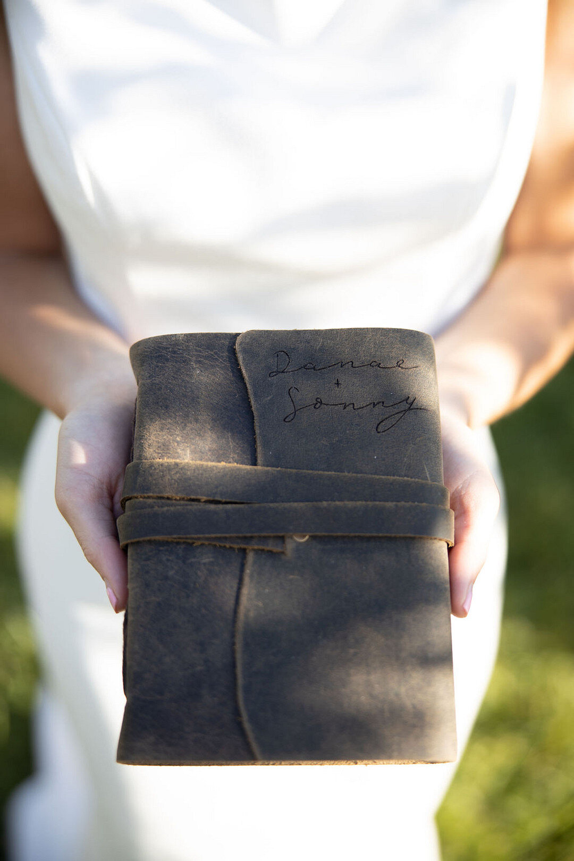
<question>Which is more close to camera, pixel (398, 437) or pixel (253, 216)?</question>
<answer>Pixel (398, 437).</answer>
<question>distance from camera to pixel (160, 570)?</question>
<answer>~45.7 centimetres.</answer>
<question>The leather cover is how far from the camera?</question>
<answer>~45.5 centimetres.</answer>
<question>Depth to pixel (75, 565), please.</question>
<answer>~64.6 centimetres.</answer>
